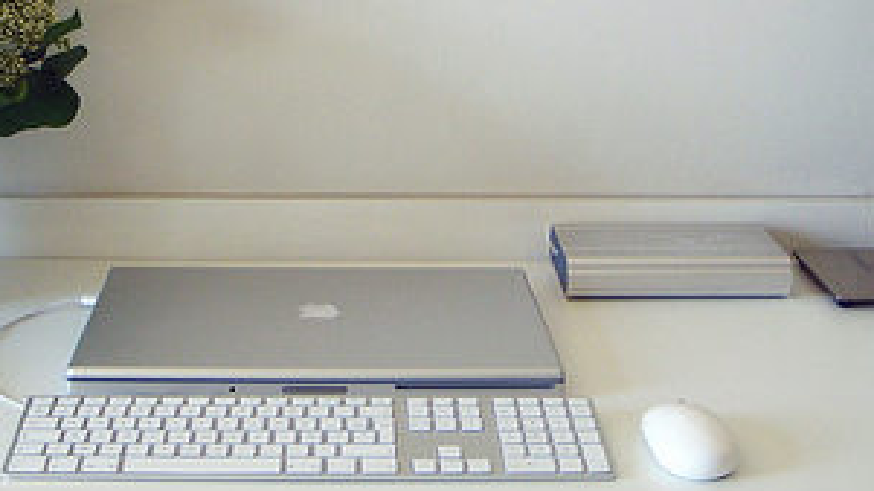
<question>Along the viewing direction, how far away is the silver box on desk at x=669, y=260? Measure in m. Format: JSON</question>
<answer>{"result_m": 1.838}</answer>
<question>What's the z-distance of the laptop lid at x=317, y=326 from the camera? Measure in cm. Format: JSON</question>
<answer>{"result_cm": 175.7}</answer>
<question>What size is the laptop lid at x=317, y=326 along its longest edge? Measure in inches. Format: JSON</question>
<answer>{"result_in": 13.9}</answer>
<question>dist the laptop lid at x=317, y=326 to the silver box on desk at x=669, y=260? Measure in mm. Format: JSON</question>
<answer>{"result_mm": 295}</answer>
